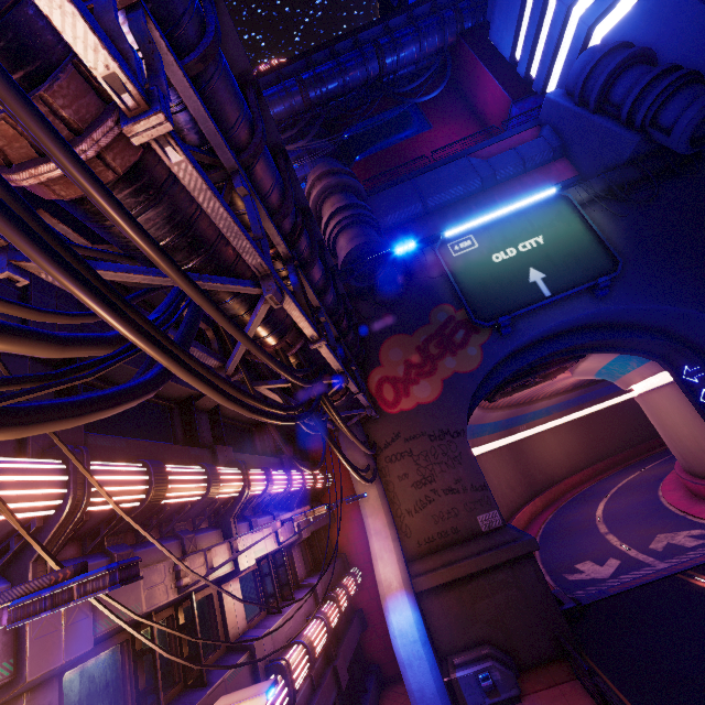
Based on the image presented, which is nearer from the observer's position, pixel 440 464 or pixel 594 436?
pixel 440 464

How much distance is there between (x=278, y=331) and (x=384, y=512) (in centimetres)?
1056

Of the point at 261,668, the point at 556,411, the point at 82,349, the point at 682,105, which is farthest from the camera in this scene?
the point at 556,411

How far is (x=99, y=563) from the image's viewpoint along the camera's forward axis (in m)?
5.73

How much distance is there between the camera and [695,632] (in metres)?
12.1

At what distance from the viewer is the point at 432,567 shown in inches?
581

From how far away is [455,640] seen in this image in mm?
13781

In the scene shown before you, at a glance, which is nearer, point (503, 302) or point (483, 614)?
point (483, 614)

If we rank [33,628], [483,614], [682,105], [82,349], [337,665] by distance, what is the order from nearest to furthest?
[82,349] → [33,628] → [337,665] → [483,614] → [682,105]

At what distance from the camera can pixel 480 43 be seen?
108 ft

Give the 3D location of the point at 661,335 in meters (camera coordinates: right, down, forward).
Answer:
(16.50, -0.91, 18.83)

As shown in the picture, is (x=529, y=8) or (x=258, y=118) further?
(x=529, y=8)

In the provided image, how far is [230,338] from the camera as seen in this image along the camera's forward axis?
27.1 ft

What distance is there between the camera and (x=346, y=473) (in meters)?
19.0

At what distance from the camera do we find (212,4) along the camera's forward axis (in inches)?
196

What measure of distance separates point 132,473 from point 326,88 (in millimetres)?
39876

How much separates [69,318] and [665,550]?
2730cm

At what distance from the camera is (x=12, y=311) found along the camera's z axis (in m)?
3.02

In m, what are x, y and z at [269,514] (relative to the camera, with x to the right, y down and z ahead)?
(-2.90, 5.67, 12.30)

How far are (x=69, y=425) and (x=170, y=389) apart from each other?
769 centimetres

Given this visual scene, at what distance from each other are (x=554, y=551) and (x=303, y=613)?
22.0 metres

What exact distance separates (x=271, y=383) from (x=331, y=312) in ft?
15.1

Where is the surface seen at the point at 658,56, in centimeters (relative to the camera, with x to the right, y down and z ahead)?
(1722, -1666, 1986)
